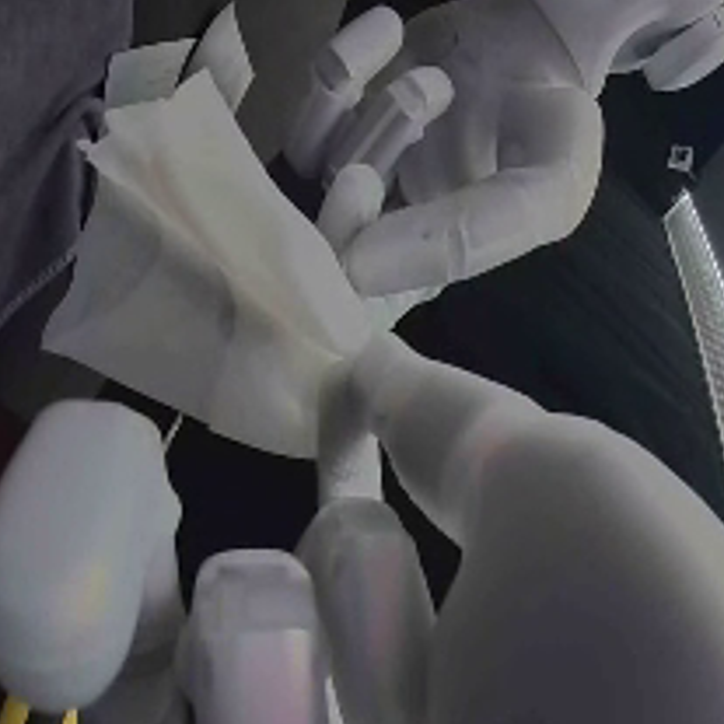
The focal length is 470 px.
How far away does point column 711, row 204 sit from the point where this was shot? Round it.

Around 178 cm.

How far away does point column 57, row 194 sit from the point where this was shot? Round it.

Around 23 cm.

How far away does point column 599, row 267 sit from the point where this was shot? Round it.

Around 153 cm.

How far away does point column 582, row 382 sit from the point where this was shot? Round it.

Around 119 cm.

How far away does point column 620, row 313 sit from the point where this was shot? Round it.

Around 144 cm.

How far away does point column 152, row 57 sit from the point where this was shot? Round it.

Around 27 cm.

